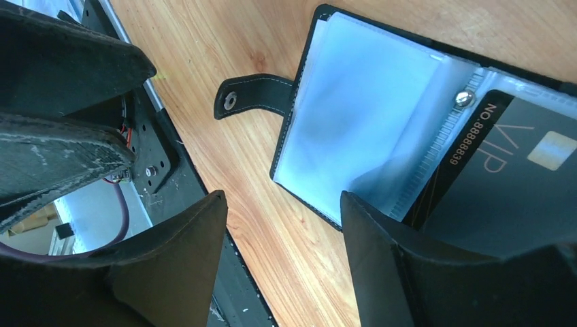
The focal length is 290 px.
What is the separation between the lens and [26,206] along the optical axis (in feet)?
0.285

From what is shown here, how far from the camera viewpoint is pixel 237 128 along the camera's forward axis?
0.203 metres

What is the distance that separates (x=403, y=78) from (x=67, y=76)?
0.128 meters

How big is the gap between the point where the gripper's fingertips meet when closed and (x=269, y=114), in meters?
0.057

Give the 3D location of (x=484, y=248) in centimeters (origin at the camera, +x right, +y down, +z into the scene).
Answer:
(7.6, 3.3, 11.1)

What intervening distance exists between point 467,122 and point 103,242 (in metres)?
0.553

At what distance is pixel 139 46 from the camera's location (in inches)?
10.35

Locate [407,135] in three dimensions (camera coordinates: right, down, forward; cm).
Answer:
(5.1, -1.1, 12.2)

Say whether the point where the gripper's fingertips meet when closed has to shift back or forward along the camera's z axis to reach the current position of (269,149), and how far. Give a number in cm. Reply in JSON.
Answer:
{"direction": "forward", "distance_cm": 3.9}

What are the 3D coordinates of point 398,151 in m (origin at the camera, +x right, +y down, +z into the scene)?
(0.049, -0.004, 0.126)

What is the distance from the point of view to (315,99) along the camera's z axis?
0.146 metres

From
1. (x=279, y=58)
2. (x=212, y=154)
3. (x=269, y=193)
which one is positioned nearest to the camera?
(x=279, y=58)

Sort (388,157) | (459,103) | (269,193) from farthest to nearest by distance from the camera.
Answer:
(269,193) → (388,157) → (459,103)

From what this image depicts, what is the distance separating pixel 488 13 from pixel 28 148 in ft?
0.485

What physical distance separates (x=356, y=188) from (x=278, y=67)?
0.081 meters

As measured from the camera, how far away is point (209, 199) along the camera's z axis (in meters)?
0.127

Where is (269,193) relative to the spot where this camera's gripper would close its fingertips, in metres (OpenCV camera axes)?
(-0.005, 0.003, 0.048)

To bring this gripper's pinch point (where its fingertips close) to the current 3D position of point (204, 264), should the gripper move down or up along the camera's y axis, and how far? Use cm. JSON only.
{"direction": "down", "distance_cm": 2.0}

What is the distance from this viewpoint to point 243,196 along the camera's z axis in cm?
21.7

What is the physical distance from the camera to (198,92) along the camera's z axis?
22.3cm

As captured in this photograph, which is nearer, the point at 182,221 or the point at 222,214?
the point at 182,221

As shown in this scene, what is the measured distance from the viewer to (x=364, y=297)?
0.109 metres

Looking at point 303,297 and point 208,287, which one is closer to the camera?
point 208,287

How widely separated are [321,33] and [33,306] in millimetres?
136

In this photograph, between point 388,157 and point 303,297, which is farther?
point 303,297

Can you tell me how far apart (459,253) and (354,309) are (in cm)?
12.4

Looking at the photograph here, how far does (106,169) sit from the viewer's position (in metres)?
0.085
